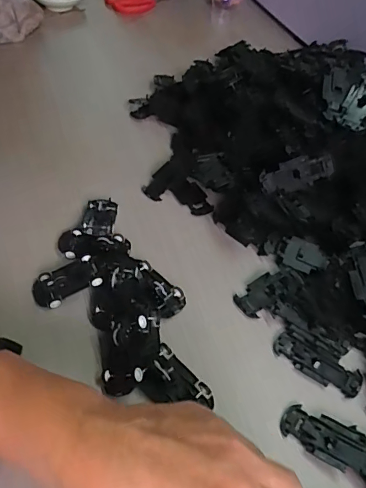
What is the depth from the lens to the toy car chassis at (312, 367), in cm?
33.1
